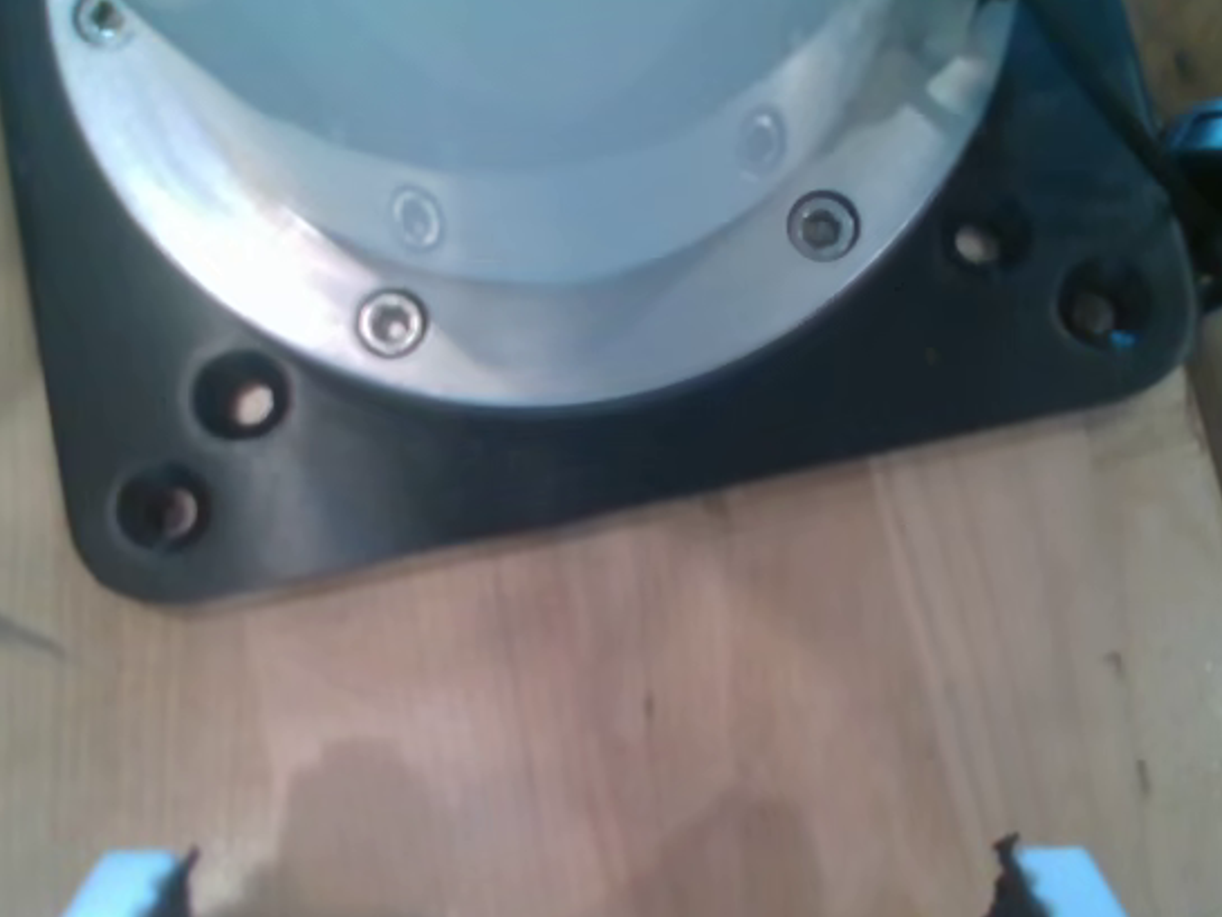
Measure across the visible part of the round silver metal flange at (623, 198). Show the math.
True size ≈ 9.6 cm
Opposite edges: (111, 183), (920, 208)
Size in the image = √((920 - 111)² + (208 - 183)²) = 809 px
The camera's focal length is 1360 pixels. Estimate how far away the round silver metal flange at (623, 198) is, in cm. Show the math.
Depth = focal length × true size / size in the image = 1360 × 9.6 / 809 = 16.1 cm
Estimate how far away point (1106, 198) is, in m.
0.168
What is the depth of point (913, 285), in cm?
16.5
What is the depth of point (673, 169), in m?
0.112
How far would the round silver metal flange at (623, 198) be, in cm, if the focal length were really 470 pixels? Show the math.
Depth = focal length × true size / size in the image = 470 × 9.6 / 809 = 5.6 cm
